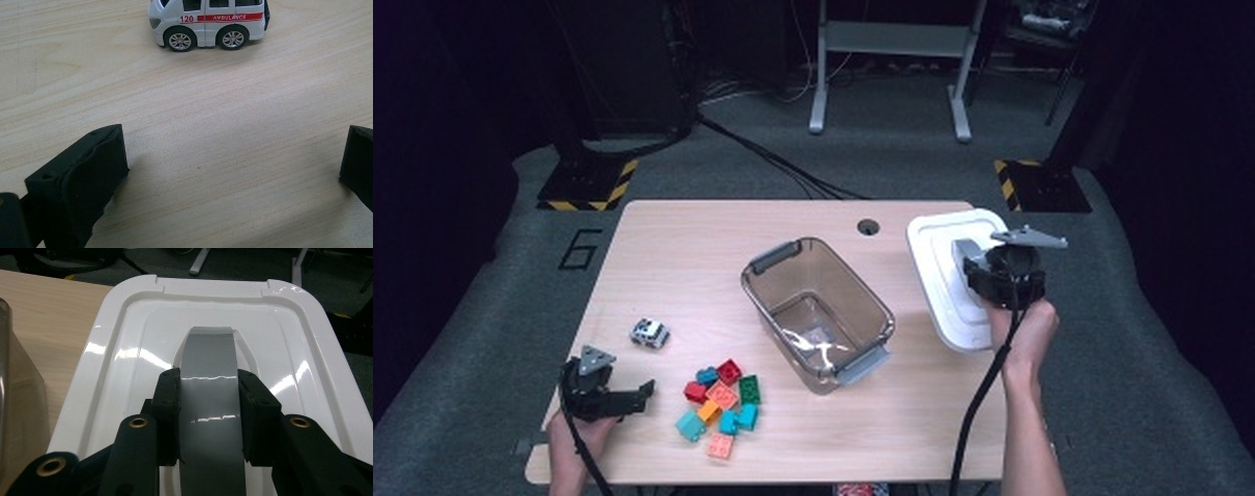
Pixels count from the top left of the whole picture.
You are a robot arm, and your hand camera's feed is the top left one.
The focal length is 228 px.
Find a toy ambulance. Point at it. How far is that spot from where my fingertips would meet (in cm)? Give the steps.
Where the fingertips would meet: at (232, 138), depth ≈ 11.4 cm
Toy ambulance: at (209, 22), depth ≈ 11.1 cm
Forward = object depth - fingertip depth = 11.1 - 11.4 = -0.3 cm
Right of the fingertips ≈ -1.1 cm
Down from the fingertips ≈ -5.7 cm
Distance = √(forward² + right² + down²) = √((-0.3)² + (-1.1)² + (-5.7)²) = 5.8 cm
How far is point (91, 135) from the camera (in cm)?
7.5
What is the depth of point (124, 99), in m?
0.113
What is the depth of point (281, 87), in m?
0.116
